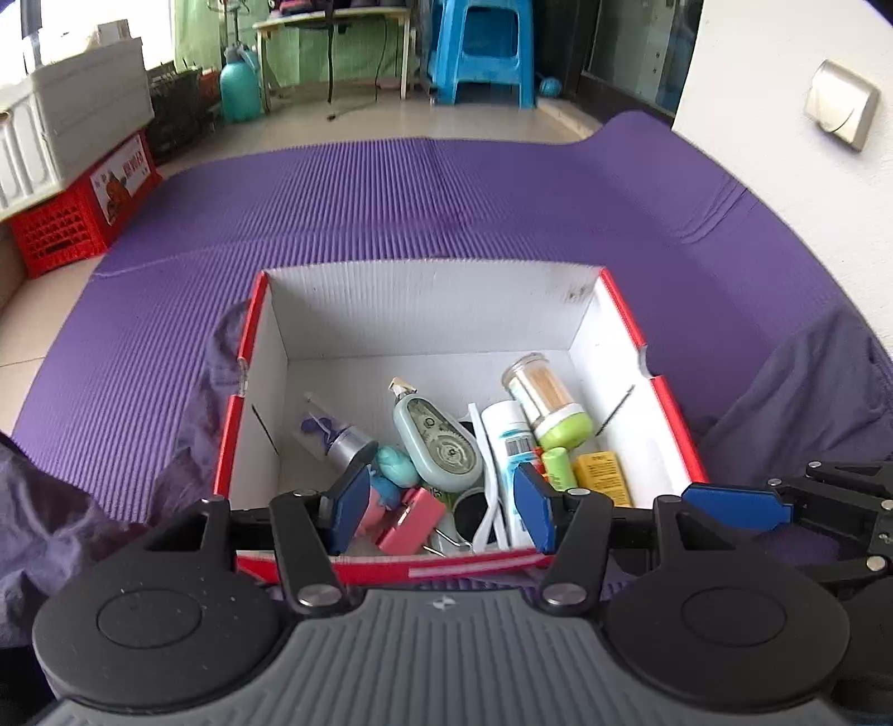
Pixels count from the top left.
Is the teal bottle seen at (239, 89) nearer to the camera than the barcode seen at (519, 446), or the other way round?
barcode

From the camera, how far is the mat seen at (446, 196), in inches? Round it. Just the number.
26

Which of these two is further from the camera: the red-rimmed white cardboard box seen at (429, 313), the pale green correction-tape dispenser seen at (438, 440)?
red-rimmed white cardboard box

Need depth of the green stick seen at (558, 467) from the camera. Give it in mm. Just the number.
268

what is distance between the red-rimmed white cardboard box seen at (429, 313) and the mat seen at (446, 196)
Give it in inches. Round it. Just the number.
15

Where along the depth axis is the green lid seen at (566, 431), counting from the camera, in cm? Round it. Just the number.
30

